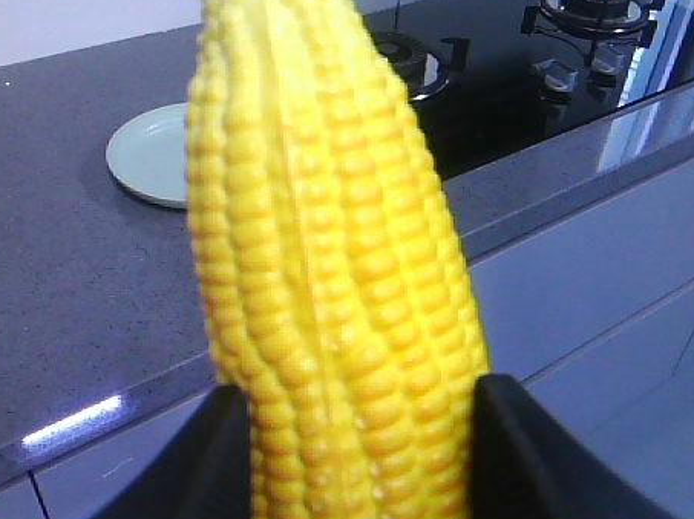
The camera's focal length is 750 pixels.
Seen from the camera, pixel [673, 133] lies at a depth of 942 millimetres.
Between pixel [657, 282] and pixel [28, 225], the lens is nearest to pixel [28, 225].
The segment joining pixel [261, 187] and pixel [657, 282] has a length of 1164 millimetres.
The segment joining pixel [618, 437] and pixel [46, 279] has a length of 1221 millimetres.
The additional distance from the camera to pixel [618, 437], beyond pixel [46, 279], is 835 millimetres.
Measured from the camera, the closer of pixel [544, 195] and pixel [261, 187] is pixel [261, 187].
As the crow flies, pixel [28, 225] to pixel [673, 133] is 761 millimetres.
